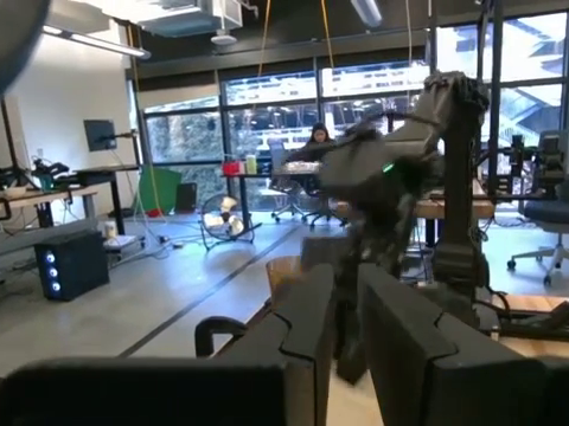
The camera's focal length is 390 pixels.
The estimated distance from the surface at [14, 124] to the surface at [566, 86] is 573.0 cm.
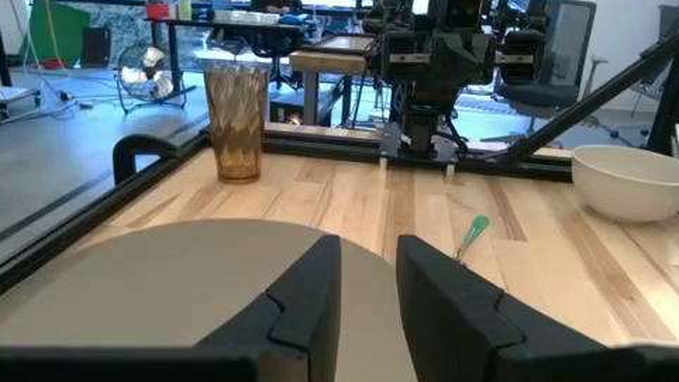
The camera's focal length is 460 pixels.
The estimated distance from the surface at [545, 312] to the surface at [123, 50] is 500.2 cm.
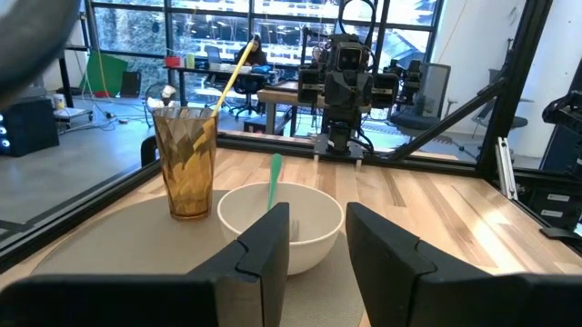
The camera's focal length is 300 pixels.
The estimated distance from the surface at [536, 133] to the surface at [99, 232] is 443.5 cm.
